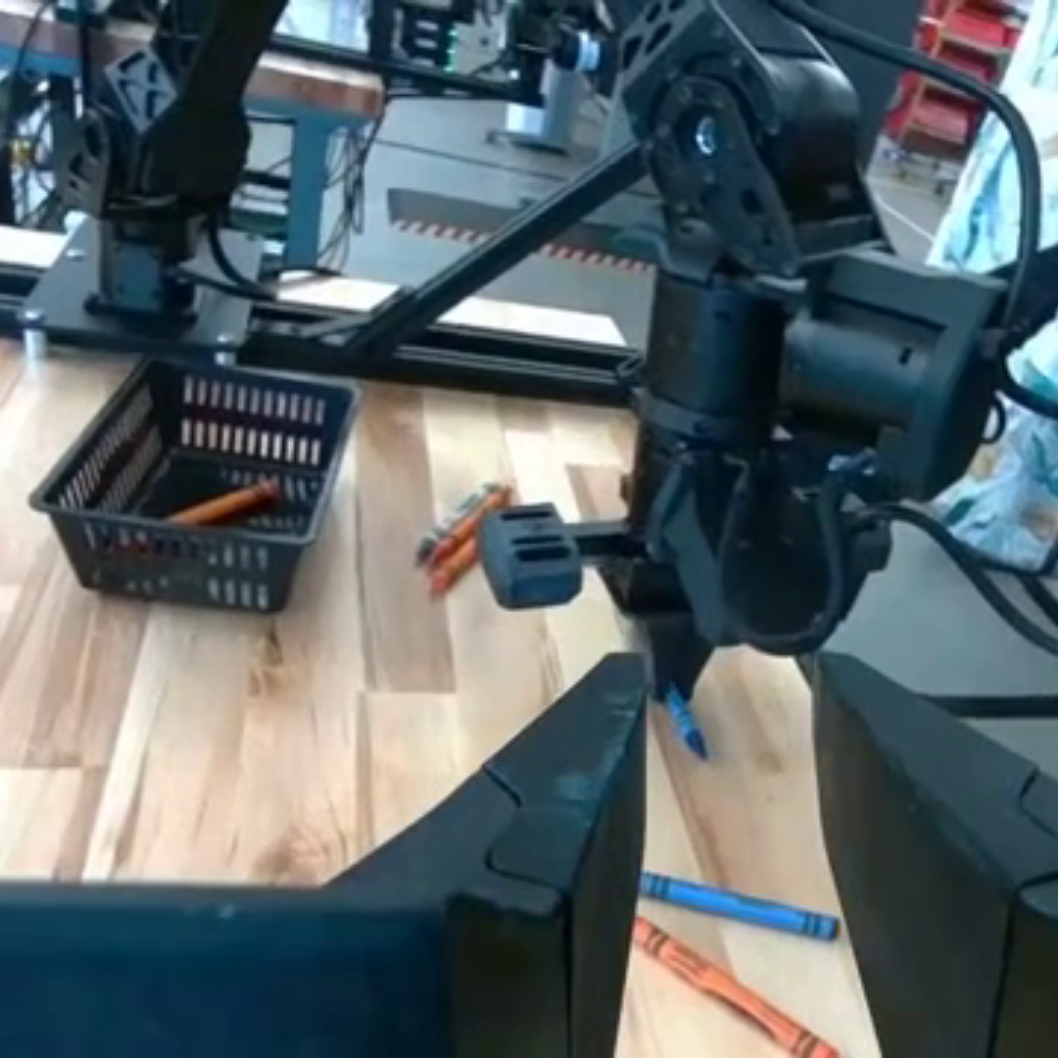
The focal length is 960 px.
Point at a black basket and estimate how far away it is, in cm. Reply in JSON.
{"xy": [207, 430], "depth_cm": 52.4}
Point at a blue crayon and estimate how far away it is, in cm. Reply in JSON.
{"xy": [683, 894], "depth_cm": 36.4}
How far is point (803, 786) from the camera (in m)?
0.437
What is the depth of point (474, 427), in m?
0.639
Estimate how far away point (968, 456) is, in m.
0.337
